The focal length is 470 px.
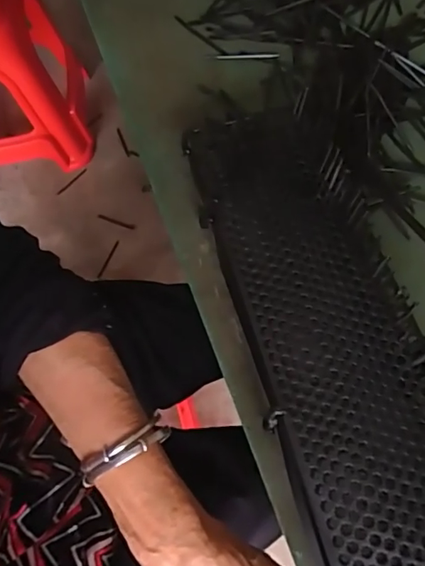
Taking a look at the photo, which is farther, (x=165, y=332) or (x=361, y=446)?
(x=165, y=332)

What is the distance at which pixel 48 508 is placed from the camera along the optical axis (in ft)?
1.310

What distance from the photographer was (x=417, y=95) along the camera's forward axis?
0.572 meters

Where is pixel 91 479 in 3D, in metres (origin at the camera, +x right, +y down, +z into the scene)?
(-0.078, 0.127, 0.330)

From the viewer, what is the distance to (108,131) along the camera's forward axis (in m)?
1.345

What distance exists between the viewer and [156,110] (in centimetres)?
62.2

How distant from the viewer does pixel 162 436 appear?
1.087 feet

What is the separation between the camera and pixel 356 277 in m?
0.436

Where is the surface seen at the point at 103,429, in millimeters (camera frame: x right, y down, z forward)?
(-71, 94, 326)

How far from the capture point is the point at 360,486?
381mm

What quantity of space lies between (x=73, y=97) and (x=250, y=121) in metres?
1.081

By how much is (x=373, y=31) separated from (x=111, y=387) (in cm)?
59.8

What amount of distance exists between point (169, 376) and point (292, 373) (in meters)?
0.239

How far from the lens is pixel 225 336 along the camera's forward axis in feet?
1.689

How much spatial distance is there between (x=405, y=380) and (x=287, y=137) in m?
0.280

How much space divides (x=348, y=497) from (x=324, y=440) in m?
0.043

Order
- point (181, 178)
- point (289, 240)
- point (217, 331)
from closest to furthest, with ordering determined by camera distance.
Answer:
1. point (289, 240)
2. point (217, 331)
3. point (181, 178)

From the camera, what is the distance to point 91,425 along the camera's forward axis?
0.329 metres

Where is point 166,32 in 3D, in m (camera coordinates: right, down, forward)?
(-0.067, -0.372, 0.659)

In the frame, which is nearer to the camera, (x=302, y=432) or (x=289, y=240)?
(x=302, y=432)

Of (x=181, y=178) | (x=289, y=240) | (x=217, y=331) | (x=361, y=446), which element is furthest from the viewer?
(x=181, y=178)

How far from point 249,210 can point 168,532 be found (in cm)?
28.5
